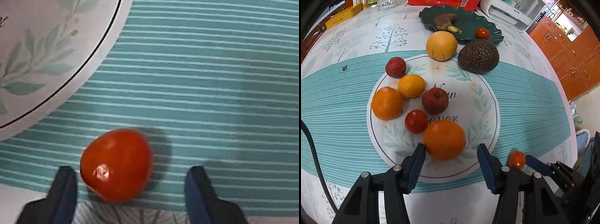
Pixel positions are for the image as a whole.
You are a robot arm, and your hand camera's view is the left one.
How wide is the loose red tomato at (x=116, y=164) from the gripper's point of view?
To fit around the loose red tomato at (x=116, y=164), the fingers should spread 1.2 in.
